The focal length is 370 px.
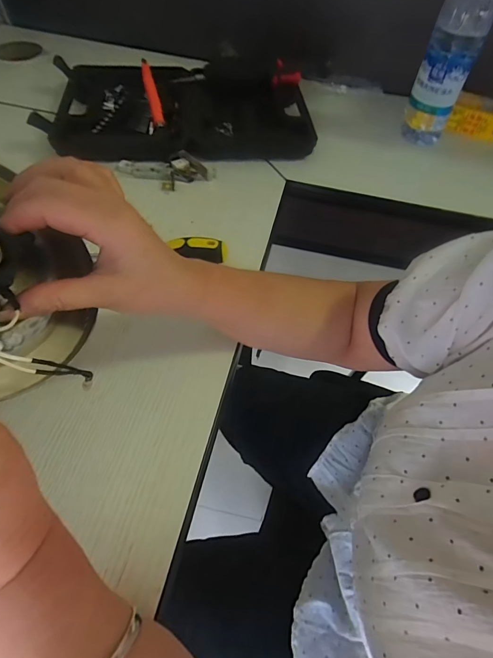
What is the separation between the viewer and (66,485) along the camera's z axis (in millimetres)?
280

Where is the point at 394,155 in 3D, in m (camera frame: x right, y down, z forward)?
(0.221, -0.259, 0.528)

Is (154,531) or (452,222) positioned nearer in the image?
(154,531)

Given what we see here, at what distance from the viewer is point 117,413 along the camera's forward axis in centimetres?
30.6

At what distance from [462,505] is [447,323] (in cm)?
12.8

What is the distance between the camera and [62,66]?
21.13 inches

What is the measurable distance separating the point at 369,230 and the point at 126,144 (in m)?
0.35

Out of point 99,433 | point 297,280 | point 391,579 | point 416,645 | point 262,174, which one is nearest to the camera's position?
point 416,645

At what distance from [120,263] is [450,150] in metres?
0.55

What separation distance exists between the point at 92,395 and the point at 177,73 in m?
0.51

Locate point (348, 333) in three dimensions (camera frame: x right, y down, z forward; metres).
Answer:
(0.100, 0.003, 0.358)

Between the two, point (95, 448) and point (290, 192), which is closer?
point (95, 448)

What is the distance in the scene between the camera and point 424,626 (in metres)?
0.20

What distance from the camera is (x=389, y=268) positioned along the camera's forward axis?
0.60 m

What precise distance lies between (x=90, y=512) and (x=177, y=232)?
281 mm

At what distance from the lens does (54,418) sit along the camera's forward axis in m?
0.30

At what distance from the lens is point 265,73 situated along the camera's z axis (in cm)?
54.8

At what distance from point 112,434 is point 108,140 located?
0.37 m

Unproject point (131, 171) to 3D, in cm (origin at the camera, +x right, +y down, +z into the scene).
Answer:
(-14.2, -19.7, 46.3)

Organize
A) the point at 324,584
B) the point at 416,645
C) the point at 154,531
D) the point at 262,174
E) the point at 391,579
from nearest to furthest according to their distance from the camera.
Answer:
the point at 416,645, the point at 391,579, the point at 154,531, the point at 324,584, the point at 262,174

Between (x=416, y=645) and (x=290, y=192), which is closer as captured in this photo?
(x=416, y=645)

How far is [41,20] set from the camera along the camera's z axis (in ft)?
2.19

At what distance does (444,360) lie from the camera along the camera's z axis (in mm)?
295
